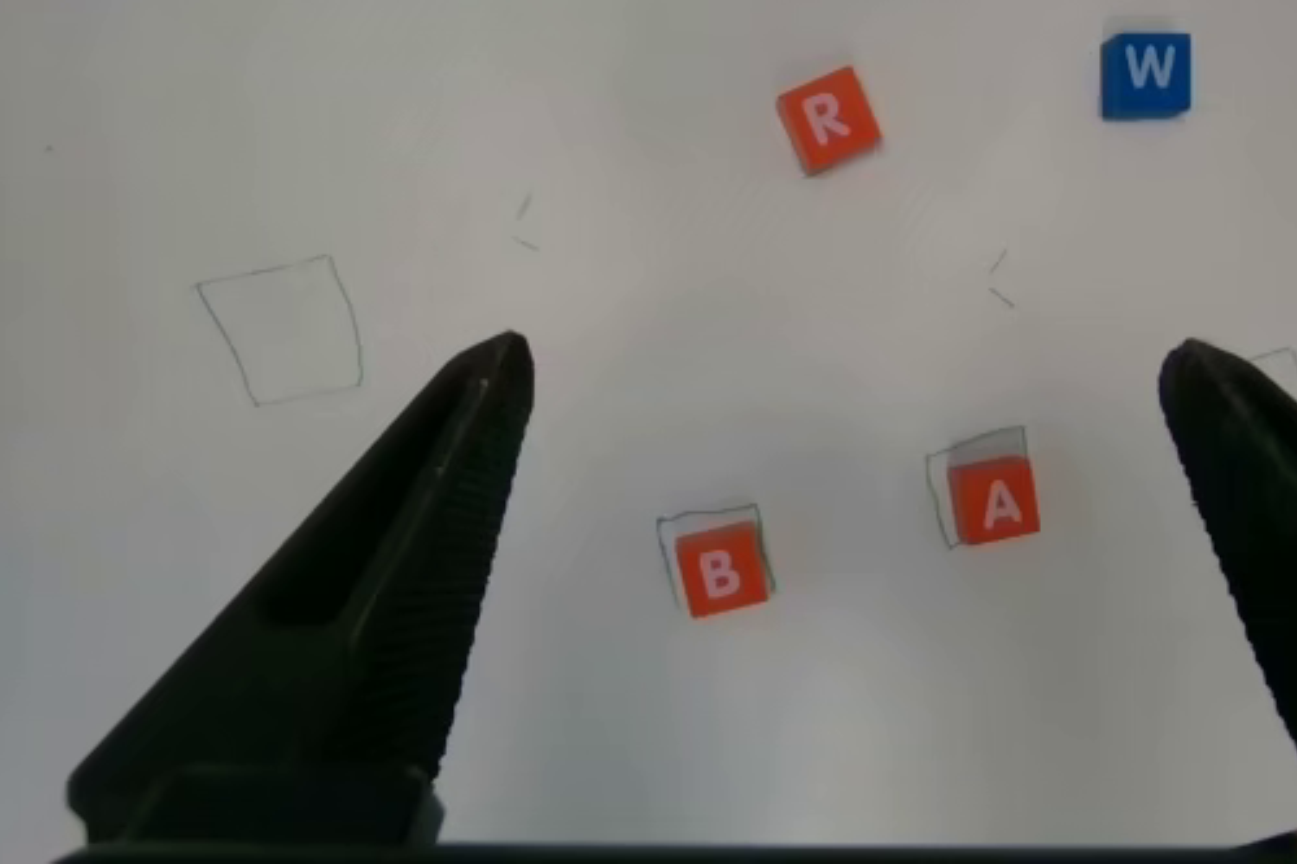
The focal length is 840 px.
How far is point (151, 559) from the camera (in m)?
0.31
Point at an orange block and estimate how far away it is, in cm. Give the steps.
Pixel: (994, 502)
Edge pixels: (986, 460), (1002, 539)
Apparent size = √((1002 − 986)² + (539 − 460)²) = 81 px
Actual size ≈ 3.2 cm
Depth = focal length × actual size / apparent size = 840 × 3.2 / 81 = 33.2 cm
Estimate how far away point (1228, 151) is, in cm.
34.0
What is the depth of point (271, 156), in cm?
30.6
